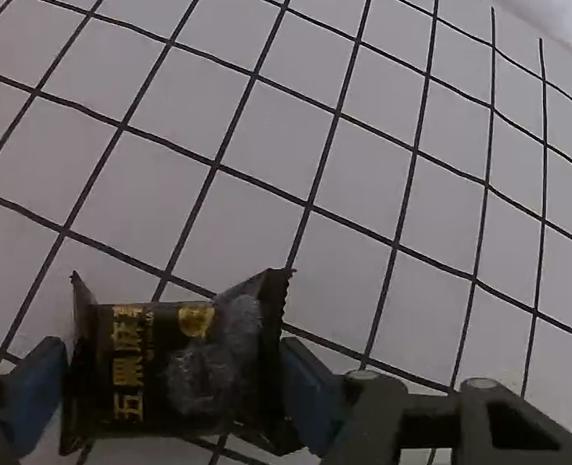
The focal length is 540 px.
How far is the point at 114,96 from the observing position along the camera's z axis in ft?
0.65

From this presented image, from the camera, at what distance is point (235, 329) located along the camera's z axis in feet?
0.47

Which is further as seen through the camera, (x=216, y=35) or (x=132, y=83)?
(x=216, y=35)

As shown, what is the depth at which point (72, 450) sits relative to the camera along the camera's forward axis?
0.476ft

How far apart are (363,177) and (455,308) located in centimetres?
6.4

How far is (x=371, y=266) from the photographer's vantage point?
0.669 feet

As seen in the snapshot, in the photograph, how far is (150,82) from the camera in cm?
20.5

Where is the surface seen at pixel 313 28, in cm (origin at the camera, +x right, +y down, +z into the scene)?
(1.6, -9.4, 24.2)

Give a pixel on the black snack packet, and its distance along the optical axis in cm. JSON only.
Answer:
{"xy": [177, 363], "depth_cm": 14.0}

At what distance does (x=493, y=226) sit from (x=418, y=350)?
7.1cm

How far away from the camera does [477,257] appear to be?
22.2 centimetres

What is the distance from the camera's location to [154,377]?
13.8cm

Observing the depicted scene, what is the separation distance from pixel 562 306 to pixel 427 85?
0.12 m

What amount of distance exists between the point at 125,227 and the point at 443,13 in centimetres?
21.2

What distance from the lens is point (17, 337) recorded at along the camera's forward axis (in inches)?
6.12

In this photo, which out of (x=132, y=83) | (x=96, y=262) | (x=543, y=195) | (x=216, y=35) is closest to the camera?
(x=96, y=262)

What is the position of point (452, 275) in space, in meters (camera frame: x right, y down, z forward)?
(0.069, 0.017, 0.214)
